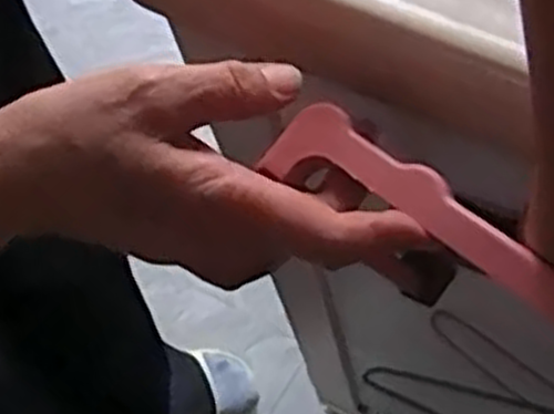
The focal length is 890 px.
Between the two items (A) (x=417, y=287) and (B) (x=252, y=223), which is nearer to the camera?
(B) (x=252, y=223)

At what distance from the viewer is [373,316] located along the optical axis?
814mm

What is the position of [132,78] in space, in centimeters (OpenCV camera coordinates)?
(-4.8, -4.4, 30.9)

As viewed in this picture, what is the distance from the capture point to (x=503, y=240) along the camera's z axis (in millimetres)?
311

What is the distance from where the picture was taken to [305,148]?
1.174ft

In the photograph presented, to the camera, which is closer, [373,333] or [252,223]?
[252,223]

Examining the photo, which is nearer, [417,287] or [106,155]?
[106,155]

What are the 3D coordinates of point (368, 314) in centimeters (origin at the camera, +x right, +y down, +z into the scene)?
(8.4, 10.0, 81.5)

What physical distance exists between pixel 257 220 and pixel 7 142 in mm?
87

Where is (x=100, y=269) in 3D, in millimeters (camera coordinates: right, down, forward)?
(-148, 53, 775)

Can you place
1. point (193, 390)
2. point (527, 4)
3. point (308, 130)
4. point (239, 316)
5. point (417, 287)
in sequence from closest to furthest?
1. point (527, 4)
2. point (308, 130)
3. point (417, 287)
4. point (193, 390)
5. point (239, 316)

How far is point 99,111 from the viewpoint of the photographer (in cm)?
30.5

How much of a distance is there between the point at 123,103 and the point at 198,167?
0.107ft

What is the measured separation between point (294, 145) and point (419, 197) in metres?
0.06

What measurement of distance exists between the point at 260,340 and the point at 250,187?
2.827 feet

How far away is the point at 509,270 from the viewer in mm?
308

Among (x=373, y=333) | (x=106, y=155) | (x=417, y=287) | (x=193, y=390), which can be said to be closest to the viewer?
(x=106, y=155)

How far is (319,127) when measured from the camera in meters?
0.35

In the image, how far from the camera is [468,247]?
317 mm

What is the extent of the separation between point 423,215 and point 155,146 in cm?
10.0

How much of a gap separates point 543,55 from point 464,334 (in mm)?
337

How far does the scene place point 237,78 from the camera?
0.33 metres

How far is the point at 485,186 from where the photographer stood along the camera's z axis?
0.36m
